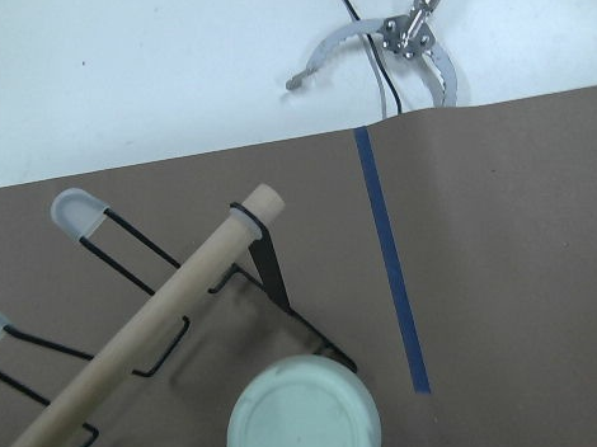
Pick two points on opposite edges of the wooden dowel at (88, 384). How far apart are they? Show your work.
Physical size: about 1.3 cm
Opposite edges: (77, 374), (103, 399)
Apparent size = sqrt((103 - 77)^2 + (399 - 374)^2) = 36 px
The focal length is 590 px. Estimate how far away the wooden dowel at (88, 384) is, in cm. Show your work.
Distance from the camera = focal length * physical size / apparent size = 590 * 1.3 / 36 = 21.3 cm
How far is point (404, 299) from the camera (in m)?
0.381
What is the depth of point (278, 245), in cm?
39.8
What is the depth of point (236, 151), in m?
0.425
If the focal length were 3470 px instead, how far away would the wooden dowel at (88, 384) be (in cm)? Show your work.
Distance from the camera = focal length * physical size / apparent size = 3470 * 1.3 / 36 = 125.3 cm
